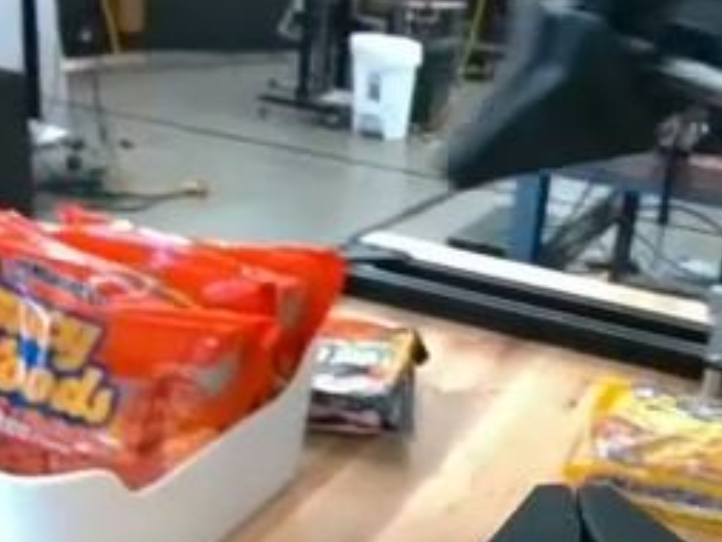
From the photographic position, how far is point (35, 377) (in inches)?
15.29

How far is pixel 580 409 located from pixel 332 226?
3.60 m

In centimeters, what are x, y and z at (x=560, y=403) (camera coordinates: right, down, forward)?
(13.0, 8.6, 58.4)

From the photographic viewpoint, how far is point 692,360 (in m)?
0.64

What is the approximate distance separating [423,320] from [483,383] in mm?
117

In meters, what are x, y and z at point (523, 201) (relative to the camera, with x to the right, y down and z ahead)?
(0.317, -0.133, 1.781)

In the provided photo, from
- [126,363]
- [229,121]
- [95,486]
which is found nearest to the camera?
[95,486]

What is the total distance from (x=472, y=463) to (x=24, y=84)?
3.50 meters

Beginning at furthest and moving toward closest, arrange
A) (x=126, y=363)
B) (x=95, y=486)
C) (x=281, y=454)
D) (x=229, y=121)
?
(x=229, y=121)
(x=281, y=454)
(x=126, y=363)
(x=95, y=486)

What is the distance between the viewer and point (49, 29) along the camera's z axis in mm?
4777

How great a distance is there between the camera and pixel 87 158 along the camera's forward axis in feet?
15.73

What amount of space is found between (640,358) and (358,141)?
17.199 ft

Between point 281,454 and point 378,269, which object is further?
point 378,269

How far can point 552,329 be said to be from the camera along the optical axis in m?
0.69

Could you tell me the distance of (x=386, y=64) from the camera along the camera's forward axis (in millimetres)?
5998

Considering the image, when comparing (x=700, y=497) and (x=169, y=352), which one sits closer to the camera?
(x=169, y=352)

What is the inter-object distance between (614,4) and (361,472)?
0.27 meters

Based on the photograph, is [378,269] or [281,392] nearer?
[281,392]

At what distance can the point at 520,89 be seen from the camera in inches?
13.62

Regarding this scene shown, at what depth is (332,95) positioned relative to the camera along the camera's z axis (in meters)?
6.30

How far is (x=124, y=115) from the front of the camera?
223.70 inches

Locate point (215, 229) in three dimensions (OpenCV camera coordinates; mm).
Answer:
(-575, -158, 3955)

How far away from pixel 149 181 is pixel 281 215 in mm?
722
